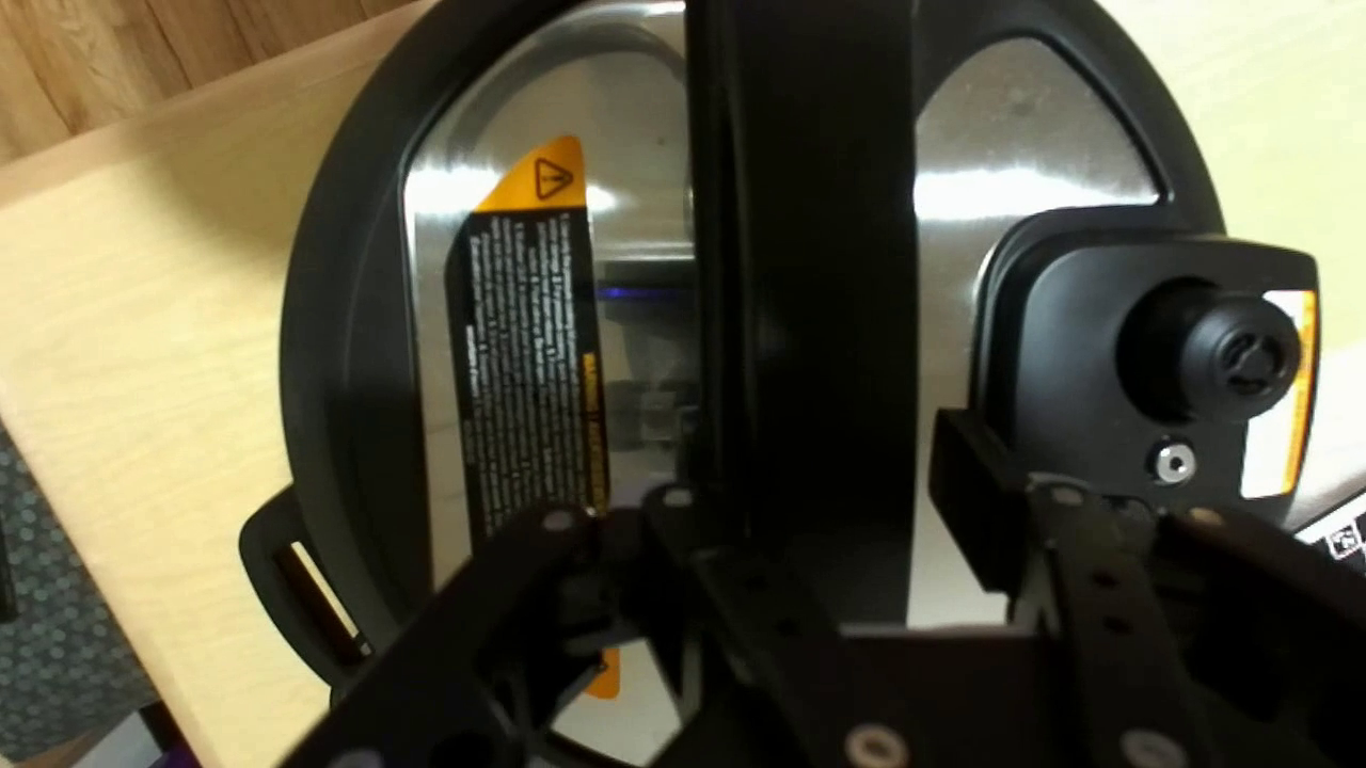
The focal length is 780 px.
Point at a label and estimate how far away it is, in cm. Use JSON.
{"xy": [519, 268], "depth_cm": 17.4}
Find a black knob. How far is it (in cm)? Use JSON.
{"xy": [1207, 337], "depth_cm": 16.4}
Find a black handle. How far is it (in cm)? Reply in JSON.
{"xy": [296, 604], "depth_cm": 27.1}
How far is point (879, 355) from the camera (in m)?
0.14
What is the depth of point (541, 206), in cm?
17.2
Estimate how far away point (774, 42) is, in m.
0.14
